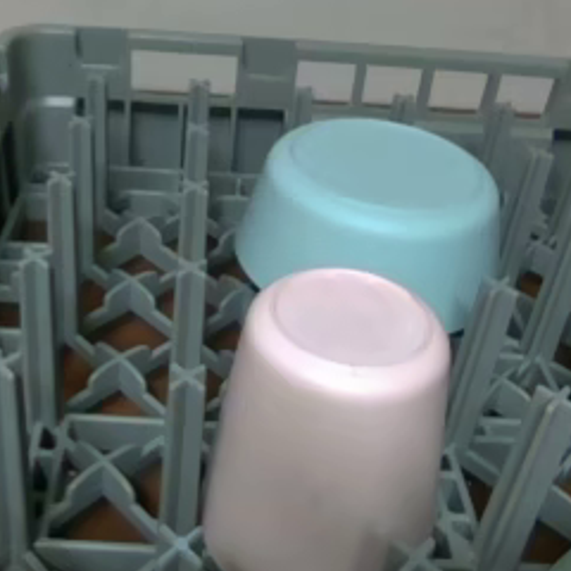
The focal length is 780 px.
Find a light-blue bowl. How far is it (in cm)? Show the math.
Position in the image: (372, 203)
Edge pixels: (255, 188), (496, 243)
Span in pixels = √((496 - 255)² + (243 - 188)²) = 247 px
True span ≈ 10.0 cm
Depth = focal length × true span / span in pixels = 780 × 10.0 / 247 = 31.6 cm
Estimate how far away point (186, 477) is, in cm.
23.4
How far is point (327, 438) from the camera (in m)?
0.201
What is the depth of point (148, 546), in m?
0.253
